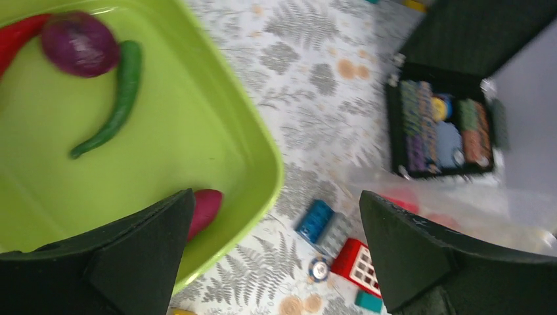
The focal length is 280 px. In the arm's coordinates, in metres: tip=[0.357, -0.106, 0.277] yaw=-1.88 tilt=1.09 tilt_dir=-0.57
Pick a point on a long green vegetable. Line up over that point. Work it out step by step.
Long green vegetable: at (128, 72)
Going straight down, the gripper lands at: (192, 200)
Error right in the image ≈ -0.089 m
Error up in the image ≈ 0.152 m
Image right, in the arm's axes = (cos(yaw), sin(yaw)) = (cos(-1.88), sin(-1.88)) = (-0.304, -0.953)
Image up, in the arm's axes = (-sin(yaw), cos(yaw)) = (0.953, -0.304)
Move = error right × image right + error up × image up = -0.089 × (-0.304, -0.953) + 0.152 × (0.953, -0.304) = (0.172, 0.039) m
New position = tip + move = (0.357, -0.106) + (0.172, 0.039) = (0.529, -0.067) m
Distance to move = √(0.172² + 0.039²) = 0.176 m
Lined up to begin with (within 0.02 m)? 0.176 ≥ 0.02, so no
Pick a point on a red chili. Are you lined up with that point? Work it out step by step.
Red chili: at (18, 32)
Going straight down, the gripper lands at: (192, 200)
Error right in the image ≈ -0.196 m
Error up in the image ≈ 0.177 m
Image right, in the arm's axes = (cos(yaw), sin(yaw)) = (cos(-1.88), sin(-1.88)) = (-0.304, -0.953)
Image up, in the arm's axes = (-sin(yaw), cos(yaw)) = (0.953, -0.304)
Move = error right × image right + error up × image up = -0.196 × (-0.304, -0.953) + 0.177 × (0.953, -0.304) = (0.228, 0.133) m
New position = tip + move = (0.357, -0.106) + (0.228, 0.133) = (0.585, 0.027) m
Distance to move = √(0.228² + 0.133²) = 0.264 m
Lined up (within 0.02 m)? 0.264 ≥ 0.02, so no
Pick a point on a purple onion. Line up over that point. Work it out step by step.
Purple onion: at (78, 42)
Going straight down, the gripper lands at: (192, 200)
Error right in the image ≈ -0.137 m
Error up in the image ≈ 0.164 m
Image right, in the arm's axes = (cos(yaw), sin(yaw)) = (cos(-1.88), sin(-1.88)) = (-0.304, -0.953)
Image up, in the arm's axes = (-sin(yaw), cos(yaw)) = (0.953, -0.304)
Move = error right × image right + error up × image up = -0.137 × (-0.304, -0.953) + 0.164 × (0.953, -0.304) = (0.198, 0.081) m
New position = tip + move = (0.357, -0.106) + (0.198, 0.081) = (0.555, -0.025) m
Distance to move = √(0.198² + 0.081²) = 0.214 m
Lined up to begin with (within 0.02 m)? 0.214 ≥ 0.02, so no
